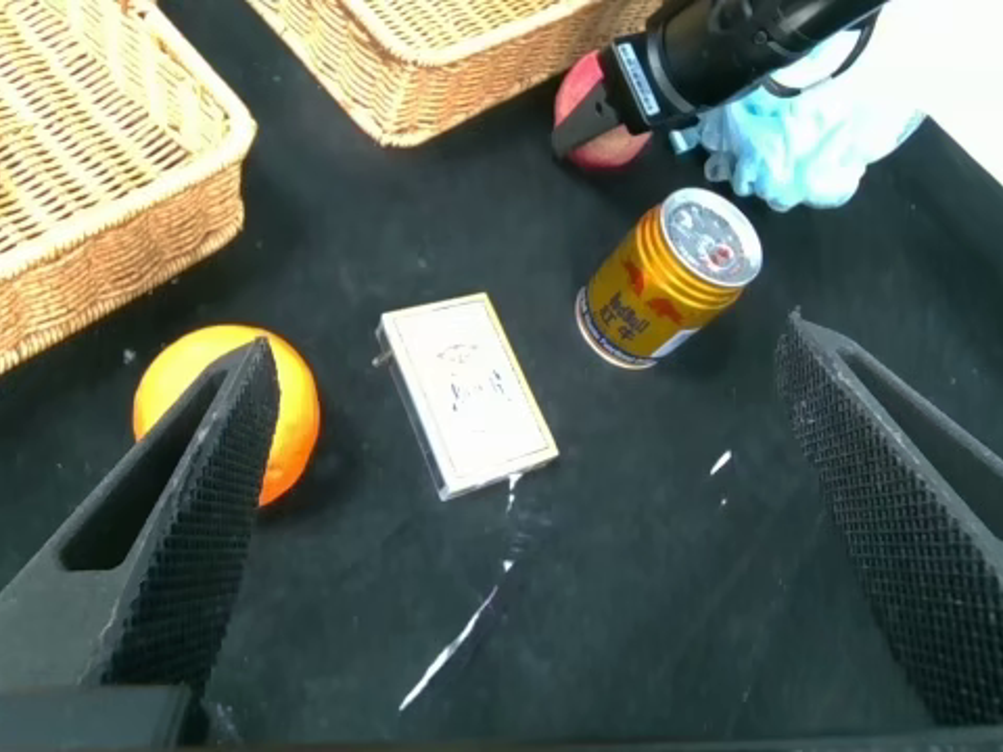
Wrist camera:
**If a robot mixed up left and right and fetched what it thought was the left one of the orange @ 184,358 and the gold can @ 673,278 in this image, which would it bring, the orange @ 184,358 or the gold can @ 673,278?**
the gold can

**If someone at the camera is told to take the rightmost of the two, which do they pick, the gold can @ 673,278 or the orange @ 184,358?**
the gold can

